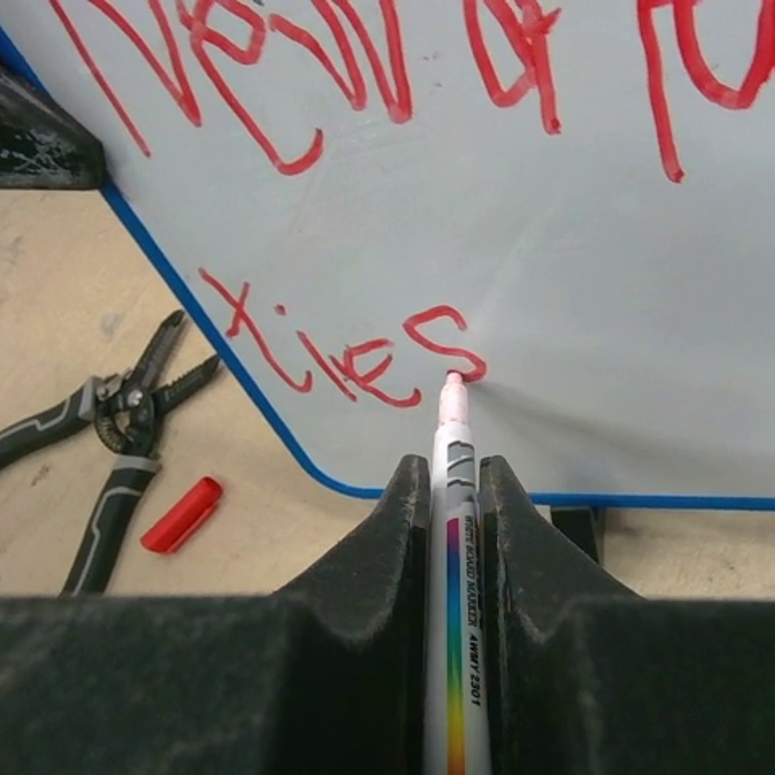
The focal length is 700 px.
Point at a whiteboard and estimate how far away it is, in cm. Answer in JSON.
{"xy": [745, 222], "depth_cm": 14.6}
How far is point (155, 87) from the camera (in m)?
0.158
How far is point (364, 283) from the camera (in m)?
0.186
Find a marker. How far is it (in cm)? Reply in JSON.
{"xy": [454, 645], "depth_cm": 10.4}
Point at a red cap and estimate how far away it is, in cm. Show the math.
Position in the image: (192, 509)
Opposite edges: (151, 551), (219, 484)
Apparent span = √((219 − 151)² + (551 − 484)²) = 95 px
Physical span ≈ 4.2 cm
Depth = focal length × physical span / apparent span = 700 × 4.2 / 95 = 30.9 cm
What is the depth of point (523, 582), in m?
0.082
